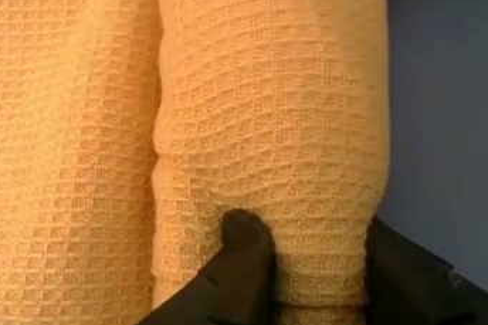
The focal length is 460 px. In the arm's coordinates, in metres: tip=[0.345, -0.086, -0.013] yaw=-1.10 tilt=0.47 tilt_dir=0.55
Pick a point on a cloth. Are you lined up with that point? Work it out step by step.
Cloth: at (44, 44)
Going straight down, the gripper lands at: (310, 245)
Offset right in the image ≈ -0.068 m
Offset up in the image ≈ 0.051 m
Image right, in the arm's axes = (cos(yaw), sin(yaw)) = (cos(-1.10), sin(-1.10)) = (0.454, -0.891)
Image up, in the arm's axes = (-sin(yaw), cos(yaw)) = (0.891, 0.454)
Move = offset right × image right + offset up × image up = -0.068 × (0.454, -0.891) + 0.051 × (0.891, 0.454) = (0.015, 0.084) m
New position = tip + move = (0.345, -0.086) + (0.015, 0.084) = (0.360, -0.002) m
Length of the move = √(0.015² + 0.084²) = 0.085 m
Lined up (within 0.02 m)? 0.085 ≥ 0.02, so no
